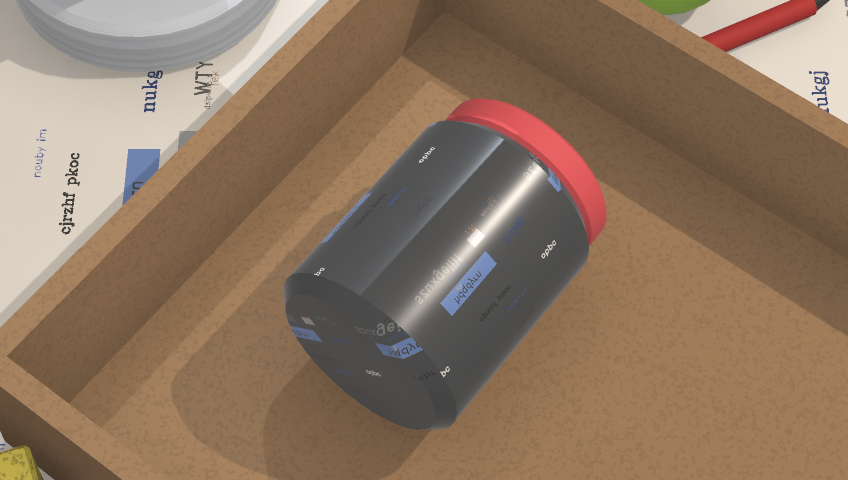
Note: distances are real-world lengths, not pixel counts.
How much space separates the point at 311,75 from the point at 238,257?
0.087 m

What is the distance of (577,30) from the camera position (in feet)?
2.570

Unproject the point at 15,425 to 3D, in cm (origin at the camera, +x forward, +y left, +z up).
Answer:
(69.4, 16.1, -7.3)

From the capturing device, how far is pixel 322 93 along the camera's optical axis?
2.549 feet

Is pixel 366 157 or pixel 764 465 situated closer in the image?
pixel 764 465

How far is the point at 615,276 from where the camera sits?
2.528 feet

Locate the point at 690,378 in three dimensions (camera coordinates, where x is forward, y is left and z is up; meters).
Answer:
(0.746, -0.113, -0.059)

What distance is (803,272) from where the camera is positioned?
0.773m

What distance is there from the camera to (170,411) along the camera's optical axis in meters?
0.735

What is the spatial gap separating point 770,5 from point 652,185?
124 mm

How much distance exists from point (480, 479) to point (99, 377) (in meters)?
0.167

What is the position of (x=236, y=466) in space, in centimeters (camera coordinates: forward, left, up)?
(72.3, 7.7, -9.3)

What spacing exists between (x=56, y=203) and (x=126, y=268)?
94 millimetres

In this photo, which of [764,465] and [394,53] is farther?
[394,53]

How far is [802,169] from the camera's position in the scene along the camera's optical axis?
0.750 m

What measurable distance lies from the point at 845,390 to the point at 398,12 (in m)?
0.259

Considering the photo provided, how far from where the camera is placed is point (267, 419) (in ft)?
2.407

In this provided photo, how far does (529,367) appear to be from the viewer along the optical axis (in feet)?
2.453

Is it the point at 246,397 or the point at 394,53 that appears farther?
the point at 394,53

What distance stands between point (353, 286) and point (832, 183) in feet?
0.716

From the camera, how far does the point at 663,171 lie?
2.620ft
